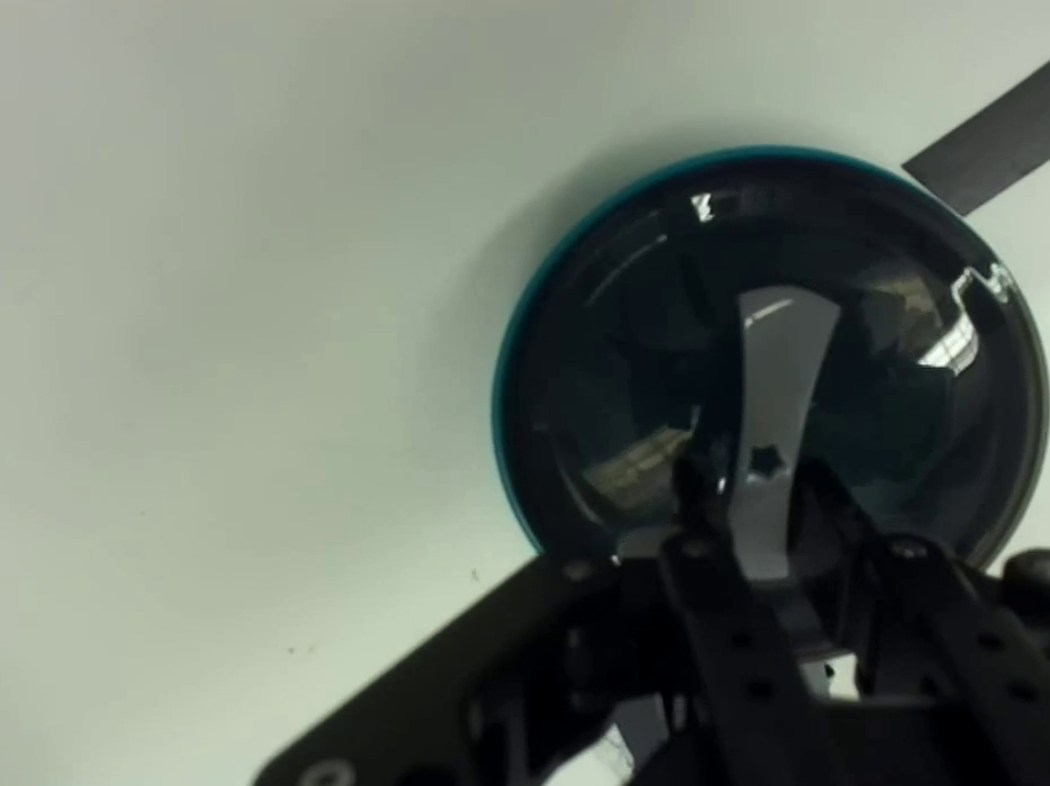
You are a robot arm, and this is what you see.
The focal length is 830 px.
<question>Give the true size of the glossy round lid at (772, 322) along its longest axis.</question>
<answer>0.118 metres</answer>
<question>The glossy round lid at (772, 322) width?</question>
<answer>0.081 metres</answer>
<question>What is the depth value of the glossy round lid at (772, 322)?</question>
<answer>0.168 metres</answer>
